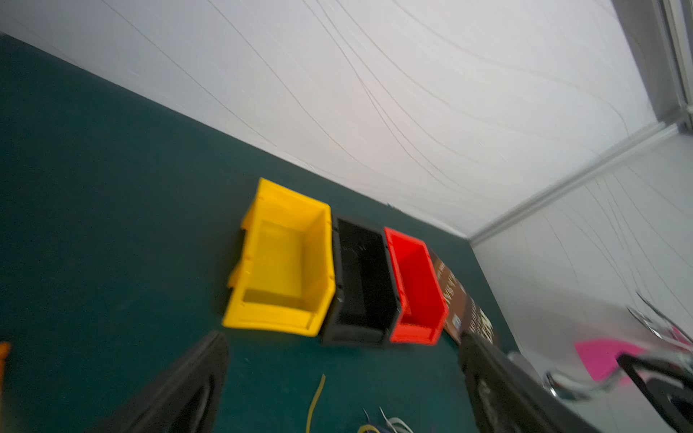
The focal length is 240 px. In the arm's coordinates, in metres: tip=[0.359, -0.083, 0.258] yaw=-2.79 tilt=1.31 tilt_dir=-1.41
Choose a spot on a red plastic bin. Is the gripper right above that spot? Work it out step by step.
Red plastic bin: at (424, 305)
Where the gripper would land: (203, 418)
Gap right in the image ≈ 0.334 m
Gap up in the image ≈ 0.176 m
Image right, in the arm's axes = (cos(yaw), sin(yaw)) = (cos(-2.79), sin(-2.79)) = (-0.939, -0.344)
Image up, in the arm's axes = (-sin(yaw), cos(yaw)) = (0.344, -0.939)
Move = gap right × image right + gap up × image up = 0.334 × (-0.939, -0.344) + 0.176 × (0.344, -0.939) = (-0.253, -0.280) m
Goal = tip + move = (0.359, -0.083) + (-0.253, -0.280) = (0.106, -0.363) m
Length of the move = √((-0.253)² + (-0.280)²) = 0.377 m
Lined up (within 0.02 m)? 0.377 ≥ 0.02, so no
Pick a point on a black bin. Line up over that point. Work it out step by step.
Black bin: at (364, 309)
Where the gripper would land: (203, 418)
Gap right in the image ≈ 0.209 m
Gap up in the image ≈ 0.152 m
Image right, in the arm's axes = (cos(yaw), sin(yaw)) = (cos(-2.79), sin(-2.79)) = (-0.939, -0.344)
Image up, in the arm's axes = (-sin(yaw), cos(yaw)) = (0.344, -0.939)
Move = gap right × image right + gap up × image up = 0.209 × (-0.939, -0.344) + 0.152 × (0.344, -0.939) = (-0.144, -0.215) m
Goal = tip + move = (0.359, -0.083) + (-0.144, -0.215) = (0.215, -0.298) m
Length of the move = √((-0.144)² + (-0.215)²) = 0.259 m
Lined up already (within 0.02 m)? 0.259 ≥ 0.02, so no
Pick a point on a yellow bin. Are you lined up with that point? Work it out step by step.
Yellow bin: at (282, 275)
Where the gripper would land: (203, 418)
Gap right in the image ≈ 0.052 m
Gap up in the image ≈ 0.162 m
Image right, in the arm's axes = (cos(yaw), sin(yaw)) = (cos(-2.79), sin(-2.79)) = (-0.939, -0.344)
Image up, in the arm's axes = (-sin(yaw), cos(yaw)) = (0.344, -0.939)
Move = gap right × image right + gap up × image up = 0.052 × (-0.939, -0.344) + 0.162 × (0.344, -0.939) = (0.007, -0.170) m
Goal = tip + move = (0.359, -0.083) + (0.007, -0.170) = (0.366, -0.253) m
Length of the move = √(0.007² + (-0.170)²) = 0.170 m
Lined up (within 0.02 m)? 0.170 ≥ 0.02, so no
